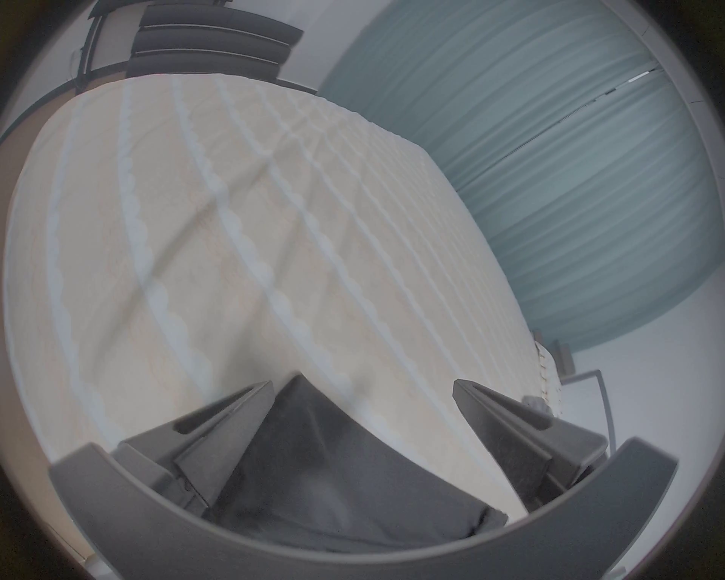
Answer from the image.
Operator: Identify whichever of point (323, 393) and point (372, 278) lies farther from the camera. Reply in plain English.
Robot: Point (372, 278), I'd say.
Operator: what is distance of point (441, 396) to the camera
(in cm) Reply in plain English.
Robot: Approximately 22.9 cm.
Operator: Tell me whether point (327, 386) is closer to the camera than point (478, 125). True or false?
Robot: True
Operator: depth from camera for point (259, 271)
(in cm) Reply in plain English.
Robot: 14.3 cm.
